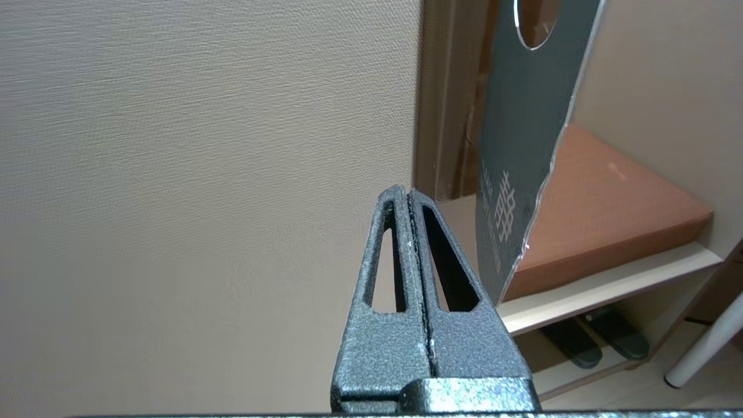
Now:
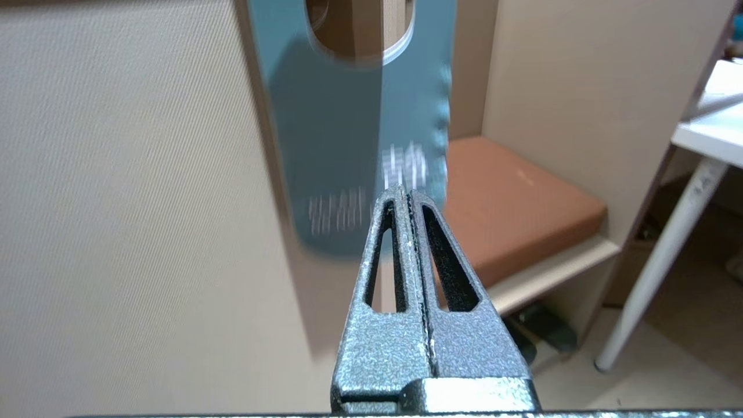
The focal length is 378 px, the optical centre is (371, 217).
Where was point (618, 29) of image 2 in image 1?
out of view
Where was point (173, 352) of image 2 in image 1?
[287, 318]
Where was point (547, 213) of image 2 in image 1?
[640, 213]
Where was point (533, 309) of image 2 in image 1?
[602, 312]
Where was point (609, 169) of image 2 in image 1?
[723, 171]
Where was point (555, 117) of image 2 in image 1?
[663, 108]
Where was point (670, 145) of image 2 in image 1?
out of view
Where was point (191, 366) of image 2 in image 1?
[300, 334]
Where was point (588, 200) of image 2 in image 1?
[690, 202]
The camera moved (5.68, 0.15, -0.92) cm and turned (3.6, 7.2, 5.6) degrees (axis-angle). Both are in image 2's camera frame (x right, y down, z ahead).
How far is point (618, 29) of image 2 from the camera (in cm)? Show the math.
Same point in image 1: out of view, so can't triangulate
Depth ~ 69.5 cm
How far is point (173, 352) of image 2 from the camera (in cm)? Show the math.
Same point in image 1: (287, 318)
Lens distortion: small
With the camera's turn undone = (287, 318) rotated by (-3.6, -7.2, -5.6) degrees = (245, 359)
Shift in x = 245 - 173 = 72 px
Pixels from centre = 245 - 371 = -126 px
Depth = (focal length * move right - pixels from centre * move ahead) / shift = (378 * 5.68 - (-126) * (-0.92)) / 72 = (2147.04 - 115.92) / 72 = 2031.12 / 72 = 28.2 cm
